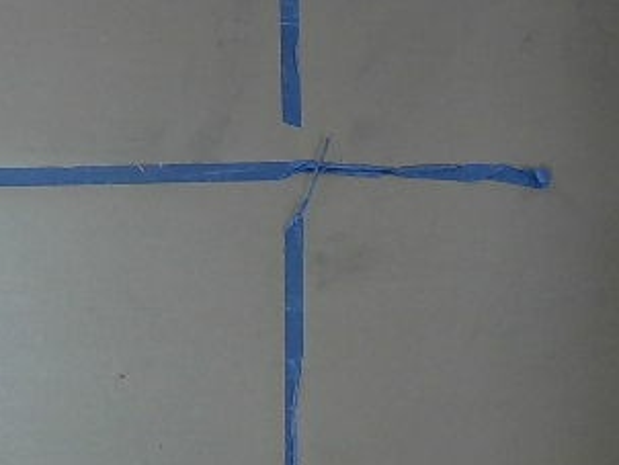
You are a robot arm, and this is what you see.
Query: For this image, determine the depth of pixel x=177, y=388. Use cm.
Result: Approx. 51.8 centimetres.
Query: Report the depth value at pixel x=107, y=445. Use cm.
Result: Approx. 51.9 centimetres.
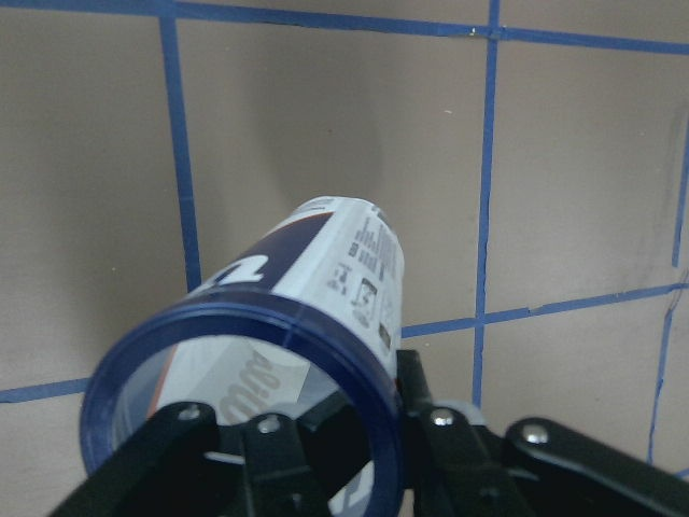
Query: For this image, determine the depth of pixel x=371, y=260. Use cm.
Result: Approx. 17.5 centimetres.
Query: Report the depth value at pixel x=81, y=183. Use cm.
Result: Approx. 31.4 centimetres.
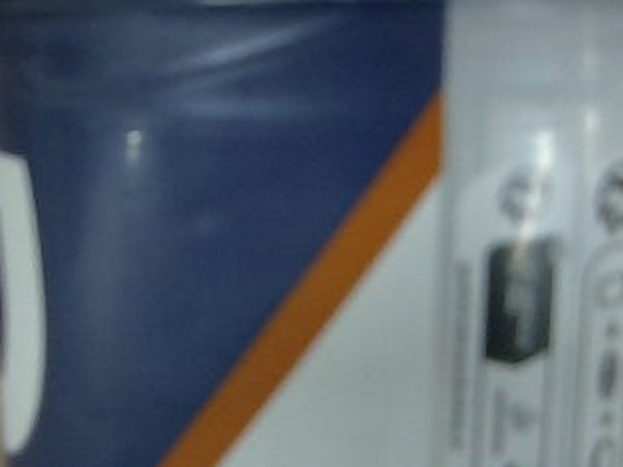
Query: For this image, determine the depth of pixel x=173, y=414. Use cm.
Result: Approx. 9.1 centimetres.
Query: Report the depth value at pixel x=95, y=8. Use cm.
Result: Approx. 8.9 centimetres.
